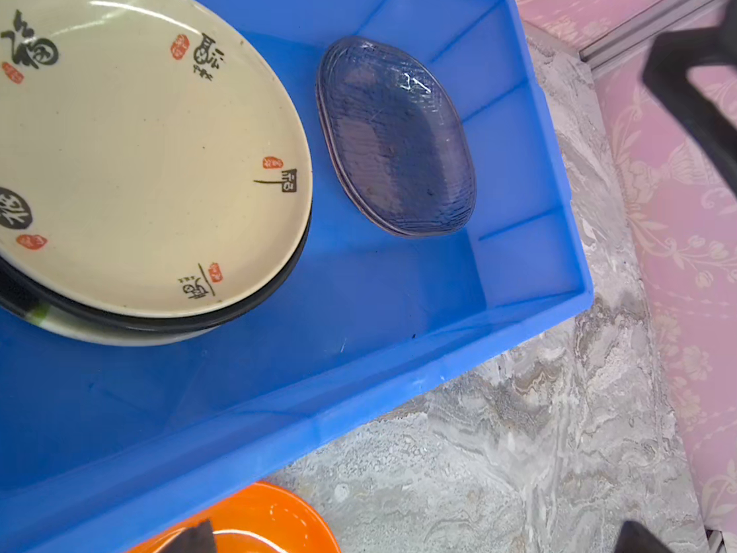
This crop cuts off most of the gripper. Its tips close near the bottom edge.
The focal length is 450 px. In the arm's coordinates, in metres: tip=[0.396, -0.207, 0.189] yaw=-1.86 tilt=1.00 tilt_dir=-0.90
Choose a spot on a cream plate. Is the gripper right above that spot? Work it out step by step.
Cream plate: pixel (114, 143)
Where the gripper would land: (176, 489)
Offset right in the picture ≈ -0.052 m
Offset up in the picture ≈ 0.144 m
Picture right, in the arm's axes = (cos(yaw), sin(yaw)) = (cos(-1.86), sin(-1.86)) = (-0.285, -0.958)
Picture up, in the arm's axes = (-sin(yaw), cos(yaw)) = (0.958, -0.285)
Move = offset right * picture right + offset up * picture up = -0.052 * (-0.285, -0.958) + 0.144 * (0.958, -0.285) = (0.153, 0.009) m
New position = tip + move = (0.396, -0.207) + (0.153, 0.009) = (0.549, -0.198) m
Distance to move = sqrt(0.153^2 + 0.009^2) = 0.153 m
Lined up (within 0.02 m)? 0.153 >= 0.02, so no
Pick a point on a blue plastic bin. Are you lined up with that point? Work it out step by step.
Blue plastic bin: pixel (168, 426)
Where the gripper would land: (176, 489)
Offset right in the picture ≈ -0.007 m
Offset up in the picture ≈ 0.028 m
Picture right, in the arm's axes = (cos(yaw), sin(yaw)) = (cos(-1.86), sin(-1.86)) = (-0.285, -0.958)
Picture up, in the arm's axes = (-sin(yaw), cos(yaw)) = (0.958, -0.285)
Move = offset right * picture right + offset up * picture up = -0.007 * (-0.285, -0.958) + 0.028 * (0.958, -0.285) = (0.029, -0.001) m
New position = tip + move = (0.396, -0.207) + (0.029, -0.001) = (0.425, -0.208) m
Distance to move = sqrt(0.029^2 + (-0.001)^2) = 0.029 m
Lined up (within 0.02 m)? 0.029 >= 0.02, so no
